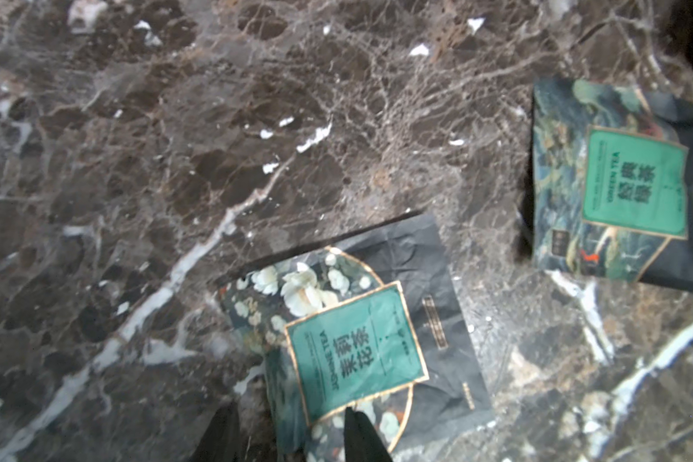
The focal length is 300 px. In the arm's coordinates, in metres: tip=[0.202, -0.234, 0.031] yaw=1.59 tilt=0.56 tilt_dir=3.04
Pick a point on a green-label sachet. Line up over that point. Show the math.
Green-label sachet: at (356, 347)
Going straight down, the gripper lands at: (300, 404)
Error right in the image ~ 0.020 m
Error up in the image ~ 0.020 m
Image right, in the arm's axes = (cos(yaw), sin(yaw)) = (cos(1.59), sin(1.59)) = (-0.019, 1.000)
Image up, in the arm's axes = (-sin(yaw), cos(yaw)) = (-1.000, -0.019)
Move = error right * image right + error up * image up = 0.020 * (-0.019, 1.000) + 0.020 * (-1.000, -0.019) = (-0.020, 0.020) m
Target = tip + move = (0.202, -0.234) + (-0.020, 0.020) = (0.182, -0.214) m
Distance to move = sqrt((-0.020)**2 + 0.020**2) = 0.028 m
Lined up to begin with (within 0.02 m)? 0.028 >= 0.02, so no
